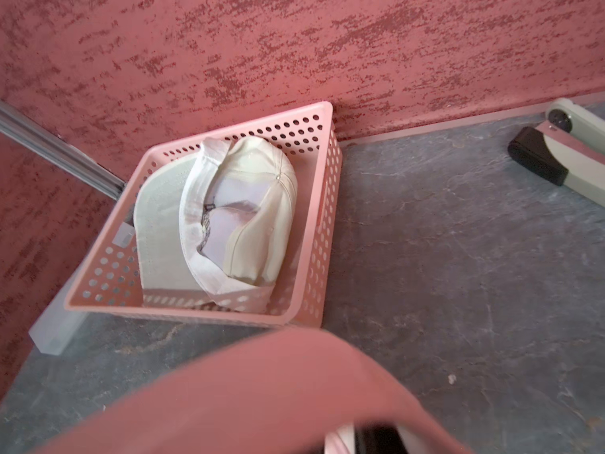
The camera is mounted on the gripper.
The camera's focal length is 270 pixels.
> Tell me the end-effector-frame translation to the stapler at (576, 149). (in cm)
23.0 cm to the right, 4.0 cm up, 20.4 cm forward
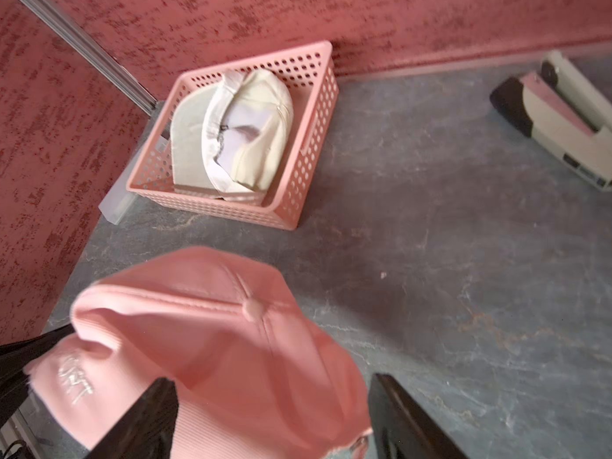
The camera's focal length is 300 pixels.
> Tell me the end-effector-frame translation to the stapler at (550, 104). (in cm)
28.6 cm to the right, 5.7 cm up, 26.1 cm forward
